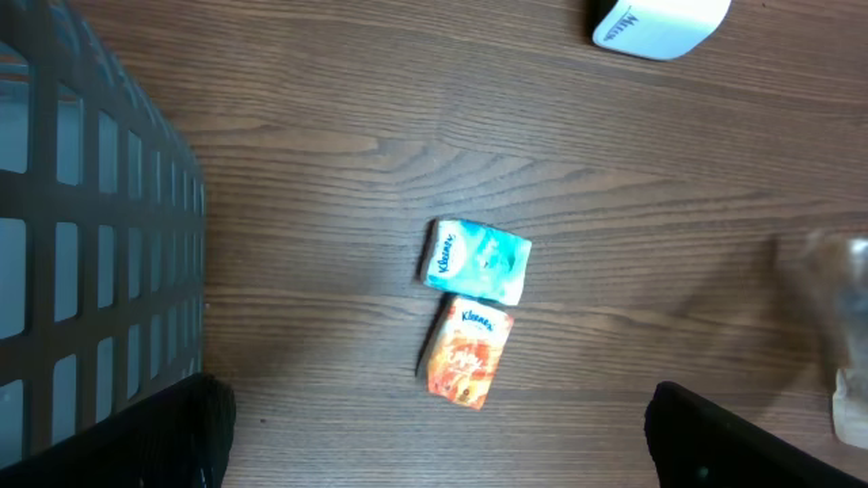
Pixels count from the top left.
Q: Need the left-right offset of the orange pack at x=465, y=350 wrt the fingertips.
A: 0.022 meters to the right
Q: Can you tell me the distance from the gripper's fingers to the teal pack at x=475, y=265?
A: roughly 0.235 meters
Q: What's the approach-axis offset to the orange pack at x=465, y=350 from the fingertips?
A: roughly 0.191 meters
